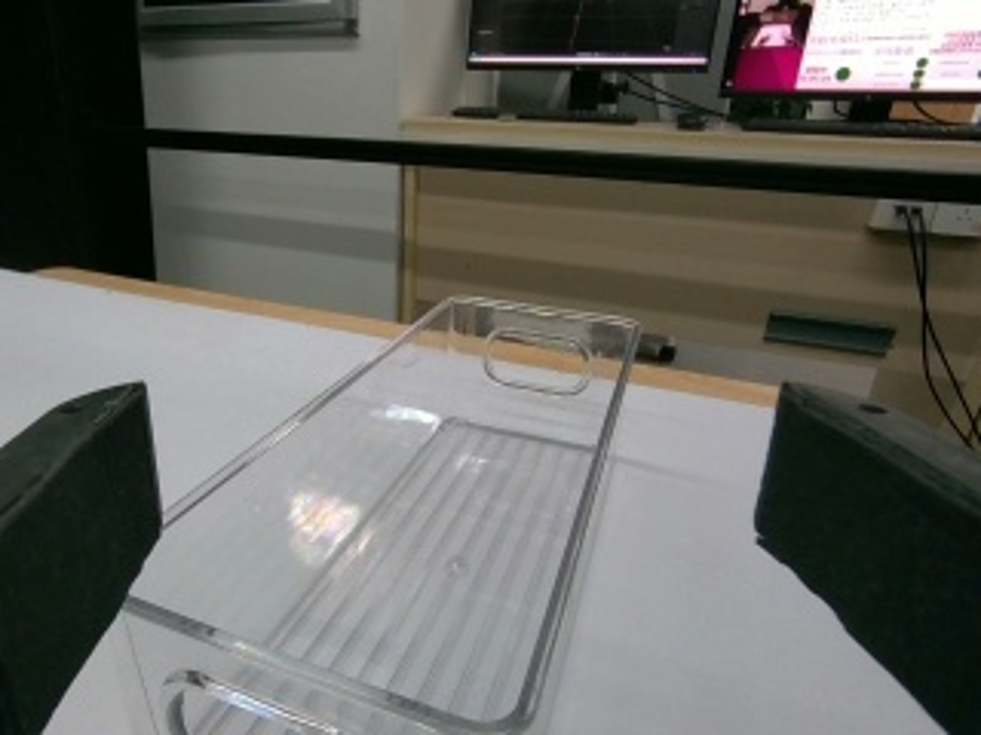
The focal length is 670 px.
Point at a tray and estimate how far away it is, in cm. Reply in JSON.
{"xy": [351, 598], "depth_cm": 24.4}
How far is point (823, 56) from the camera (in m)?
1.44
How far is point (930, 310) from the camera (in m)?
1.20
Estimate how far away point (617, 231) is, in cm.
140.2
